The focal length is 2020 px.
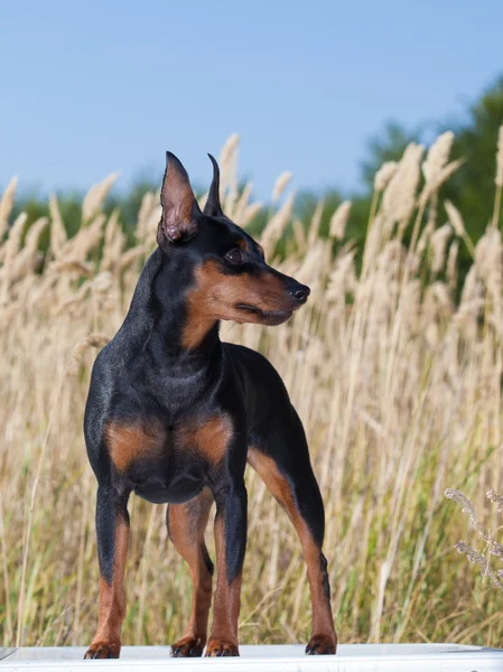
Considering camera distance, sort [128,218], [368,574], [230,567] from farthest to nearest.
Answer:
[128,218], [368,574], [230,567]

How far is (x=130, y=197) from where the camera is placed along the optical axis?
4116cm

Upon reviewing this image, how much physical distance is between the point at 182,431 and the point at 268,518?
3735 mm

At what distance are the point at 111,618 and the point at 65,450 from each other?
4793 millimetres

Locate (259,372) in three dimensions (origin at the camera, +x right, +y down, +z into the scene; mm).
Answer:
(21, 96, 5301)

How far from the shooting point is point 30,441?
323 inches

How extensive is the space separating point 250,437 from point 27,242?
433 cm

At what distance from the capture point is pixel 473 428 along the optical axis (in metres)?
9.26

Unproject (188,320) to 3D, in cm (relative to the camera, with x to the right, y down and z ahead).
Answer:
(-14, -3, 450)

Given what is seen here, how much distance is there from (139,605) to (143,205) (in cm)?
207

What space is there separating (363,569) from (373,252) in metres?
1.33

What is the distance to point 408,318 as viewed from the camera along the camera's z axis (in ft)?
31.9

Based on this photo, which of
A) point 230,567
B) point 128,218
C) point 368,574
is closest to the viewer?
point 230,567

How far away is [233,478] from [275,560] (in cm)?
332

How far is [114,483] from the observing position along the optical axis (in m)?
4.51

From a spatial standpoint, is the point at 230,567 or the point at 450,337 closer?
the point at 230,567

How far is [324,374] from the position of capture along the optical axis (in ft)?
33.1

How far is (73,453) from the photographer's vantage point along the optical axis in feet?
31.2

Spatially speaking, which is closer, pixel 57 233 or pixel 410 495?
pixel 410 495

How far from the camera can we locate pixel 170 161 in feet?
14.6

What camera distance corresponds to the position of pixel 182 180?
453cm

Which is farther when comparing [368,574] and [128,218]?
[128,218]

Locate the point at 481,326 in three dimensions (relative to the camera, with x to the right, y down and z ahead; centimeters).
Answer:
(231, -10, 2030)
